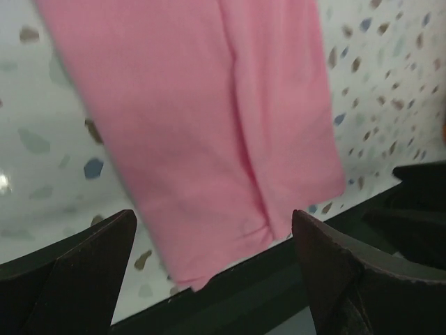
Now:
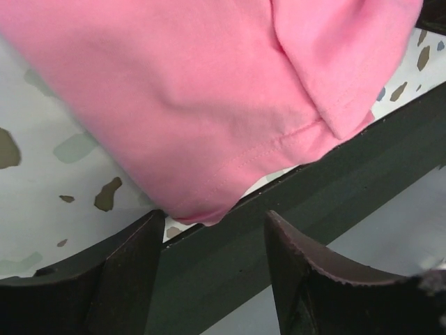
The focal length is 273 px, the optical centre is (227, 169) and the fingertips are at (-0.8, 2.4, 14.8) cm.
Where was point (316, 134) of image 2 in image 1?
[264, 234]
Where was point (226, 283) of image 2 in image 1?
out of view
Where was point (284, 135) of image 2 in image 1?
[246, 233]
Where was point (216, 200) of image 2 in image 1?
[203, 269]
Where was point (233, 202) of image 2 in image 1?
[213, 272]
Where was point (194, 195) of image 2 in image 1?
[191, 265]
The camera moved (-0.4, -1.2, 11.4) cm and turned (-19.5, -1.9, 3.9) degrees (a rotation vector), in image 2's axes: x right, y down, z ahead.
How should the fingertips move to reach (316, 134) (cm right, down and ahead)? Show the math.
Same point in image 1: (264, 234)
Lens distortion: small
Without the rotation = (264, 234) rotated by (19.5, 1.9, -3.9) degrees = (274, 137)
Shift in x = 274 − 316 = -42 px
Pixels from centre = 274 − 227 = 47 px
Depth = (focal length × move right − pixels from centre × move ahead) ÷ shift = (273 × (-0.4) − 47 × 11.4) ÷ (-42) = (-109.2 − 535.8) ÷ (-42) = -645 ÷ (-42) = 15.4 cm
Right of the camera = (x − centre x) × depth ÷ focal length = (316 − 227) × 15.4 ÷ 273 = 5.0 cm
Down from the camera = (y − centre y) × depth ÷ focal length = (134 − 169) × 15.4 ÷ 273 = -2.0 cm
Offset = (right, down, depth) − fingertips = (5.0, -2.0, 15.4) − (-0.8, 2.4, 14.8) = (5.8, -4.4, 0.6) cm
Is that point where the fingertips would close? no
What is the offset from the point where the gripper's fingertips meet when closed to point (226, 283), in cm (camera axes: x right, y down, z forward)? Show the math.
Same point in image 1: out of view, so can't triangulate
Depth ≈ 21.0 cm
Right of the camera = (x − centre x) × depth ÷ focal length = (226 − 227) × 21.0 ÷ 273 = -0.1 cm
Down from the camera = (y − centre y) × depth ÷ focal length = (283 − 169) × 21.0 ÷ 273 = 8.8 cm
Offset = (right, down, depth) − fingertips = (-0.1, 8.8, 21.0) − (-0.8, 2.4, 14.8) = (0.7, 6.4, 6.2) cm
Is that point where the fingertips would close? no
